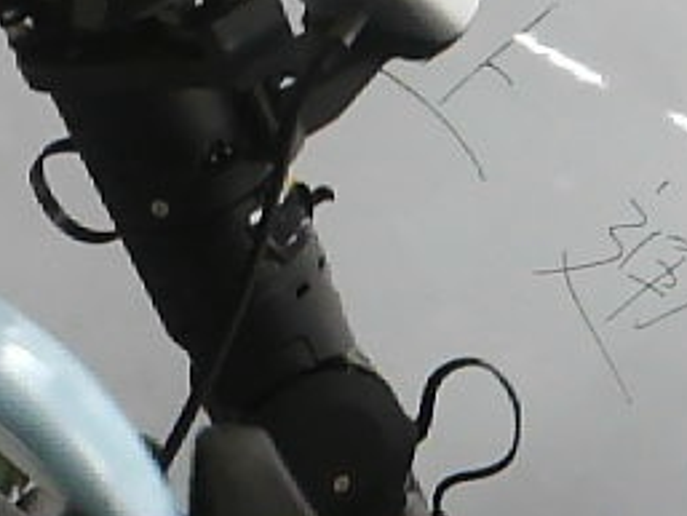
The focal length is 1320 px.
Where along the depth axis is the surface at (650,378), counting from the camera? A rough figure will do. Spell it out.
One hundred thirty-seven centimetres.
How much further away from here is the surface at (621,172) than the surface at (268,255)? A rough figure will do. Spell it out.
Eighty-seven centimetres.
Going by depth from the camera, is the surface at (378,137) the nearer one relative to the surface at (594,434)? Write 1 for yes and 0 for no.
1
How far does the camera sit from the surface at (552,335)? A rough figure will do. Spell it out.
One hundred thirty-two centimetres.
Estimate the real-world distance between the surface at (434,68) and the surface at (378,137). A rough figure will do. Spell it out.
Eight centimetres.
